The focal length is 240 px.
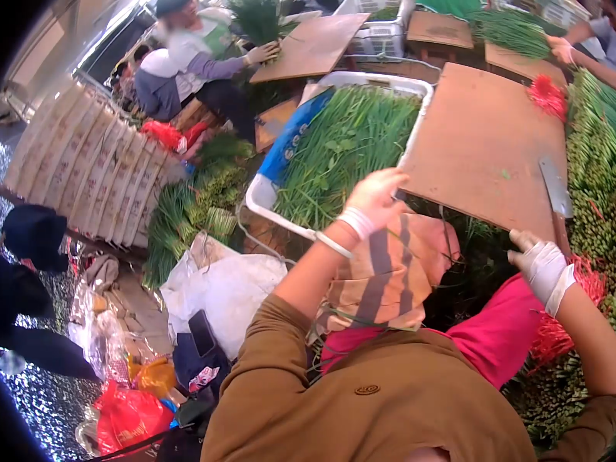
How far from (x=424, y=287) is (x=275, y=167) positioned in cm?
64.0

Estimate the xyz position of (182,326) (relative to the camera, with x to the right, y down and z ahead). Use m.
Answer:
(-0.455, 0.335, 0.711)

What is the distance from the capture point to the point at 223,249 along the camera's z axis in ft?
2.467

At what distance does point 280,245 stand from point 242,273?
0.437 metres

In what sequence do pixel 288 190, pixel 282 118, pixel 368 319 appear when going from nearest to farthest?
1. pixel 368 319
2. pixel 288 190
3. pixel 282 118

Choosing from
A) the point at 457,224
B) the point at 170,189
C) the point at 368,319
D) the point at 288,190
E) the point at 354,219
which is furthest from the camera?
the point at 170,189

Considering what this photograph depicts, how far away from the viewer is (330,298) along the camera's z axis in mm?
483

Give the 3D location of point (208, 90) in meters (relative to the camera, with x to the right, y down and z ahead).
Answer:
(-0.573, -0.777, 1.067)

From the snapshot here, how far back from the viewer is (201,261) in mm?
789

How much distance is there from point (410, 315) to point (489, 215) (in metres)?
0.296

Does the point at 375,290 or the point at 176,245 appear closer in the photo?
the point at 375,290

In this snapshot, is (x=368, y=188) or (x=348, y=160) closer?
(x=368, y=188)

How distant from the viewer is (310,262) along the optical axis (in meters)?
0.369

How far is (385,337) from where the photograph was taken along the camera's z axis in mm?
399

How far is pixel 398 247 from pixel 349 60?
1.134 meters

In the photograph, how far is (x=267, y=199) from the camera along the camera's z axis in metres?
0.847

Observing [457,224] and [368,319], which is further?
[457,224]

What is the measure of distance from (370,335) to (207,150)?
143.0 centimetres

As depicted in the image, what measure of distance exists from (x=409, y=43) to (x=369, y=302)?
1619 millimetres

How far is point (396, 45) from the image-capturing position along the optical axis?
3.333ft

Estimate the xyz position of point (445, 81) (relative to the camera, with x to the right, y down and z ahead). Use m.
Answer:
(0.448, -0.509, 0.577)

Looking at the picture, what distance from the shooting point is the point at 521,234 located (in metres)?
0.282

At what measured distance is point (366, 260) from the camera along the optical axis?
43.9cm
